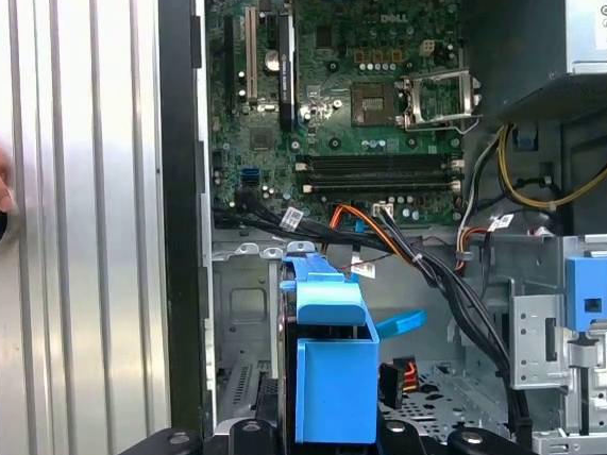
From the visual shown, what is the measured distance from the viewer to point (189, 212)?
248 mm

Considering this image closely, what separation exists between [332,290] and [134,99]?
0.38m

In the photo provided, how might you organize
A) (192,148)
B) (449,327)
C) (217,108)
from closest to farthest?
(192,148)
(449,327)
(217,108)

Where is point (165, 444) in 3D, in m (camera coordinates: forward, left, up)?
(0.102, 0.034, -0.054)

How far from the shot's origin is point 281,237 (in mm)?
352

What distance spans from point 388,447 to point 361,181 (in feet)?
1.04

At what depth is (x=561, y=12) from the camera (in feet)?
0.93

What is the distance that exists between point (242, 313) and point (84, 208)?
0.626 feet

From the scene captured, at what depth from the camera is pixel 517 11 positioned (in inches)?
13.14

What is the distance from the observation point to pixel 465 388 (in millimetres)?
382

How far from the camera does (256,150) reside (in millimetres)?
406

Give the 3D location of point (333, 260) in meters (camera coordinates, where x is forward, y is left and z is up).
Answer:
(0.360, -0.025, -0.029)

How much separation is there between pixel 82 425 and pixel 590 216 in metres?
0.53

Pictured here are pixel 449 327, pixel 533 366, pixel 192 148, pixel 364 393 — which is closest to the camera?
pixel 364 393

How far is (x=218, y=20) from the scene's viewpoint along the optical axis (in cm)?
40.5

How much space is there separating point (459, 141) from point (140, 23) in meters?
0.34

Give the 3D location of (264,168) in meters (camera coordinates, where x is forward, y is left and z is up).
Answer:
(0.407, 0.038, 0.057)

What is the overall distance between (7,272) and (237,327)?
238 mm

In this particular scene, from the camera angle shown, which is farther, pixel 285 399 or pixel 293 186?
pixel 293 186

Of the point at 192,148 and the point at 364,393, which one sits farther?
the point at 192,148

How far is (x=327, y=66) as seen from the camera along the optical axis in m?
0.41

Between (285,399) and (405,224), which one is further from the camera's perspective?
(405,224)

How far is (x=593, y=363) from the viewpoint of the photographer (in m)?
0.27
